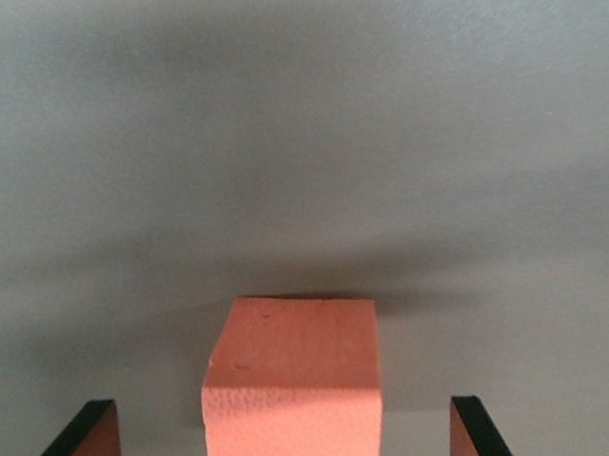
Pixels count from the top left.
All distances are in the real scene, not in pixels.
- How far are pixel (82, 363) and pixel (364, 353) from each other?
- About 13.9 cm.
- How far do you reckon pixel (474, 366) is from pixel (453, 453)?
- Close to 10.8 cm.
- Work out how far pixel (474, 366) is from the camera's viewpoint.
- 25.0 cm from the camera.
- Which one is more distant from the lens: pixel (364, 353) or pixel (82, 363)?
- Pixel (82, 363), it's more distant.
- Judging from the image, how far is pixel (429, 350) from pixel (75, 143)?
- roughly 17.2 cm
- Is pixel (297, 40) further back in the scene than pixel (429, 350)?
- No.
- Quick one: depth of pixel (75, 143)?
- Pixel (75, 143) sits about 22.5 cm away.
